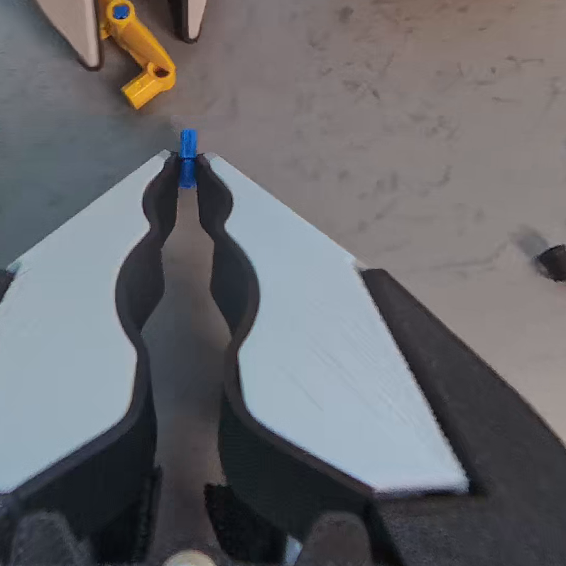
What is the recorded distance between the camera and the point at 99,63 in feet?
0.48

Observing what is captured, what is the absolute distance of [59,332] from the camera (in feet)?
0.26

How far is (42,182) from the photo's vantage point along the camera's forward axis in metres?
0.15

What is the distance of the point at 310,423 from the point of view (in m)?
0.07

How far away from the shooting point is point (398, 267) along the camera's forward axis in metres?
0.16

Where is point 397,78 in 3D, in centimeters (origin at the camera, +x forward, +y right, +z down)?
(16.5, 3.1, -6.0)

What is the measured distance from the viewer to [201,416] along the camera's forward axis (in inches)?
5.97

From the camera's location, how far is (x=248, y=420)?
7.4 centimetres

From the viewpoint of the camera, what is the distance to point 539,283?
16.7 centimetres

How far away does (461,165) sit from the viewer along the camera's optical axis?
16.6cm

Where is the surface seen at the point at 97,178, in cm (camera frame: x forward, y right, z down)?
(15.1, -5.3, -3.0)

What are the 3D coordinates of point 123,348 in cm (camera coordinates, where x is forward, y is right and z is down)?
(7.9, -2.3, 0.9)
